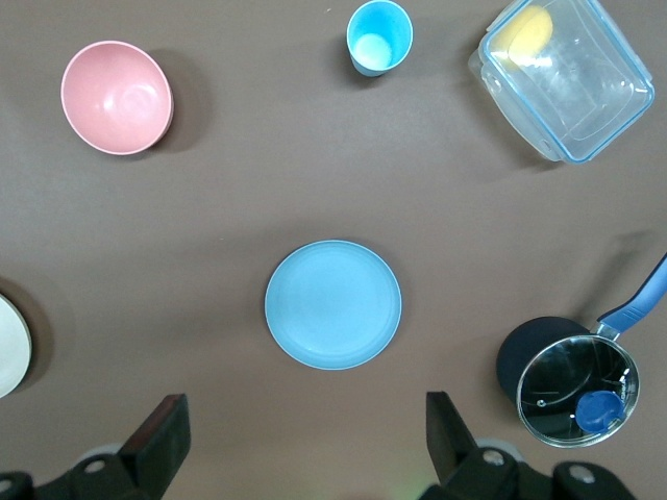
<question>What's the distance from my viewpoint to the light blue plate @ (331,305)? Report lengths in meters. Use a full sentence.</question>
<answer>The light blue plate @ (331,305) sits 0.612 meters from the camera.</answer>
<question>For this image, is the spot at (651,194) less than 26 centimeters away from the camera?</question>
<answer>no</answer>
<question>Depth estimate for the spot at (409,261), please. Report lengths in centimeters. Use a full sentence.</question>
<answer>The estimated depth of the spot at (409,261) from the camera is 60.1 centimeters.</answer>
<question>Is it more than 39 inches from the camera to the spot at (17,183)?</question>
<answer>no</answer>
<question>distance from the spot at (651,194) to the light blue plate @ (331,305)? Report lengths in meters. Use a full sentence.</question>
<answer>From the spot at (651,194) to the light blue plate @ (331,305) it is 0.496 meters.</answer>
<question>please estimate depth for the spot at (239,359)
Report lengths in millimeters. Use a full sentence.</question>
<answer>Measured from the camera, the spot at (239,359) is 630 millimeters away.</answer>
